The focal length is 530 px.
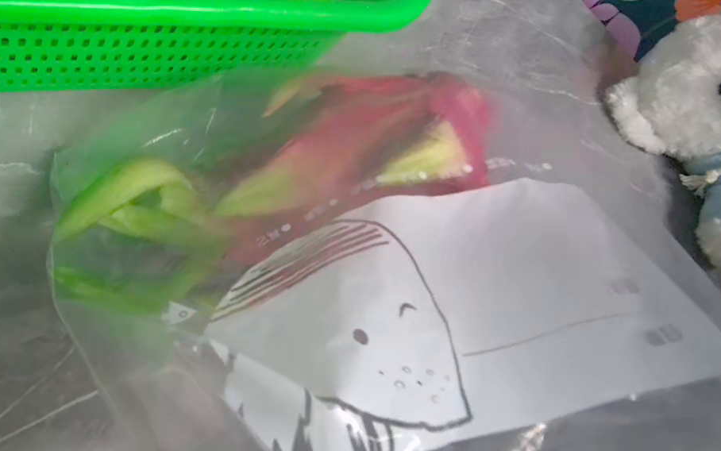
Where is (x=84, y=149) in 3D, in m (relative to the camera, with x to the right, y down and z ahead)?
(-0.143, -0.037, 0.251)

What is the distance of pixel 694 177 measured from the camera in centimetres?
54.8

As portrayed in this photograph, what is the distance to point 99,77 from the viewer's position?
0.253 meters

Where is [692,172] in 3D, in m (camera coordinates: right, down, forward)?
(0.260, -0.043, 0.558)

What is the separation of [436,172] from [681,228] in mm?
367

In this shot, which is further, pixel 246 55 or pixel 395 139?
pixel 246 55

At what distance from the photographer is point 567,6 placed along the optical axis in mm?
621

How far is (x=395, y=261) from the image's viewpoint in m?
0.210

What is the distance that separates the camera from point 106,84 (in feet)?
0.865

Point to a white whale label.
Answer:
[522,287]

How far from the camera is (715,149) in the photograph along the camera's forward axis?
0.537m

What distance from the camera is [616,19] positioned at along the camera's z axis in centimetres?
70.5

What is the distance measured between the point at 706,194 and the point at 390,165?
407 millimetres

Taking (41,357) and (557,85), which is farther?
(557,85)

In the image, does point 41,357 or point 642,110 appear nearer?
point 41,357

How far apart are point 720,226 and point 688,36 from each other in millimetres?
147

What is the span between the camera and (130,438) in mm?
216

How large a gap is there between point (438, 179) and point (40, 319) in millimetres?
180
